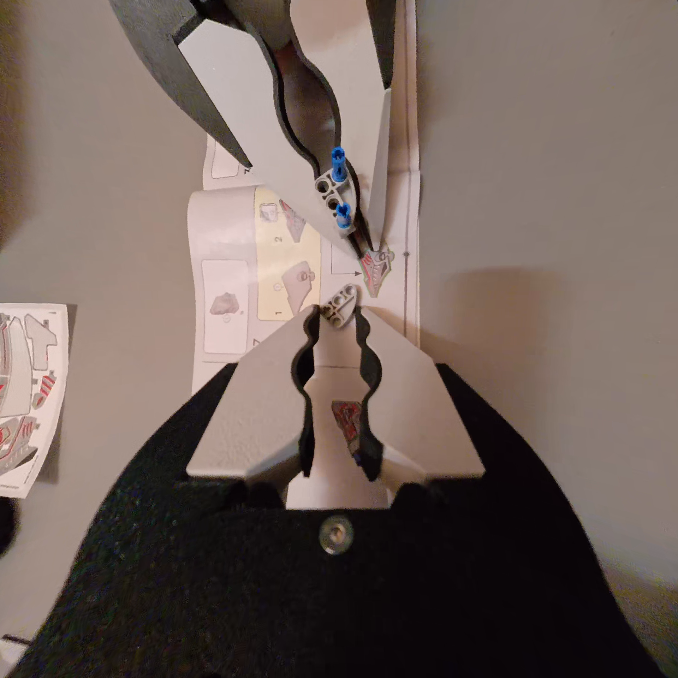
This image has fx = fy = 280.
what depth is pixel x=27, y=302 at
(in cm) 19.1 cm
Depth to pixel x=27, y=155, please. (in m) 0.201 m
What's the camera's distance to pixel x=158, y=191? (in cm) 18.2 cm
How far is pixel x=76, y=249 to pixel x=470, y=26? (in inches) 10.8 in
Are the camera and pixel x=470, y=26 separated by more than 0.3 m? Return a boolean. false
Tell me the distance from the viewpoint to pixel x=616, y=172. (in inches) 5.5 in
